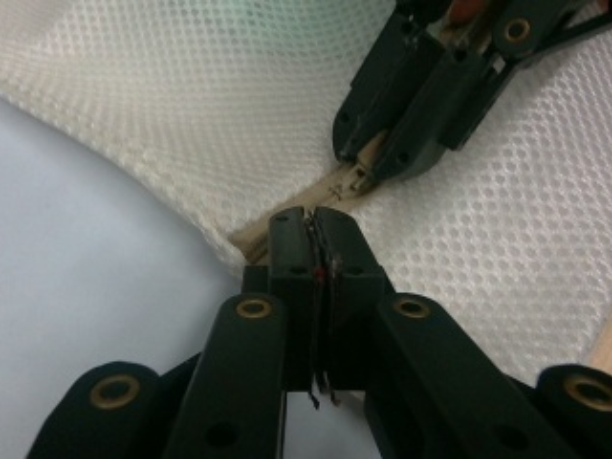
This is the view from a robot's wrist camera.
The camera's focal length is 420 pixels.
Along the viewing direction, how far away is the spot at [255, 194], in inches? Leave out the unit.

4.5

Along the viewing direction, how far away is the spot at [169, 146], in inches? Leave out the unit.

5.2

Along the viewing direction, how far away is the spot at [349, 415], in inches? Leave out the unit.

4.1

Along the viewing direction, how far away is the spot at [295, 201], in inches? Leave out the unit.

4.5

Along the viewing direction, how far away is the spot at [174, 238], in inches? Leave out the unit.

5.0

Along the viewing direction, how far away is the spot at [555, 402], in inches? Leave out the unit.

2.2

